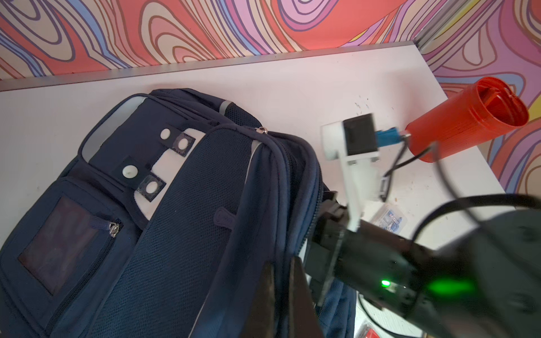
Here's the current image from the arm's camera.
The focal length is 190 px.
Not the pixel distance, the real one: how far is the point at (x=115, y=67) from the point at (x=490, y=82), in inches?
29.6 in
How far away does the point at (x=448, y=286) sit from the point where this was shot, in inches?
4.7 in
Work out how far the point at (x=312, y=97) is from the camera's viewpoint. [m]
0.459 m
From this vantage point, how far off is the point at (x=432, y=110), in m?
0.415 m
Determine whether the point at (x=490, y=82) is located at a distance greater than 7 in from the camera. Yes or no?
yes
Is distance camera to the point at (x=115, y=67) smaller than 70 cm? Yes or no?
yes
